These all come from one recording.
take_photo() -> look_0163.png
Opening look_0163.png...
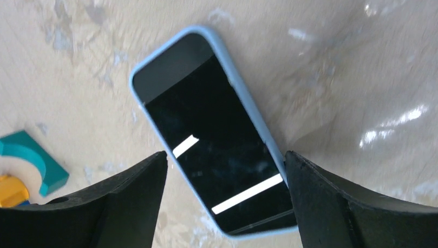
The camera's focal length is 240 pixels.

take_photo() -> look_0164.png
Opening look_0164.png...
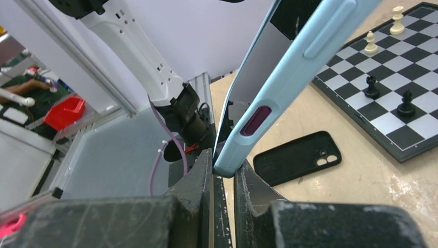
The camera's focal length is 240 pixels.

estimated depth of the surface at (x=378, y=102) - 0.401 m
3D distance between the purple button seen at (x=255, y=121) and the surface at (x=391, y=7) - 0.739 m
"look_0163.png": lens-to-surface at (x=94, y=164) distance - 0.243 m
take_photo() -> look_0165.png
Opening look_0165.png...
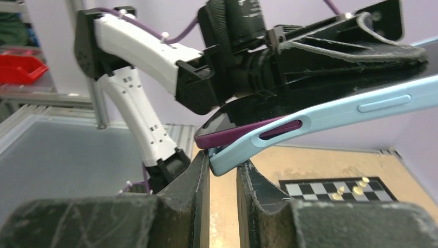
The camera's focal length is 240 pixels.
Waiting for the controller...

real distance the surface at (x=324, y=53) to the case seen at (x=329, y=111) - 0.055 m
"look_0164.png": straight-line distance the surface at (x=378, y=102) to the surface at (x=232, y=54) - 0.475 m
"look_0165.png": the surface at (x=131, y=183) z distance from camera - 0.604 m
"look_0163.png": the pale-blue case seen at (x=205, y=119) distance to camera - 0.157 m
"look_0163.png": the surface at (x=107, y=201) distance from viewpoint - 0.078 m
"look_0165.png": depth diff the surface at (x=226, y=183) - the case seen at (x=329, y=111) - 0.545 m
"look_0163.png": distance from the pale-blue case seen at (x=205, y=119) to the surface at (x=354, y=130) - 0.091 m
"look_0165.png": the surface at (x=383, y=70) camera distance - 0.107 m
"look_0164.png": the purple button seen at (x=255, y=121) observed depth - 0.085 m
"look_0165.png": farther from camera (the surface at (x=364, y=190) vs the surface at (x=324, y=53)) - the surface at (x=364, y=190)
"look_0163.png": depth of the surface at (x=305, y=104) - 0.139 m
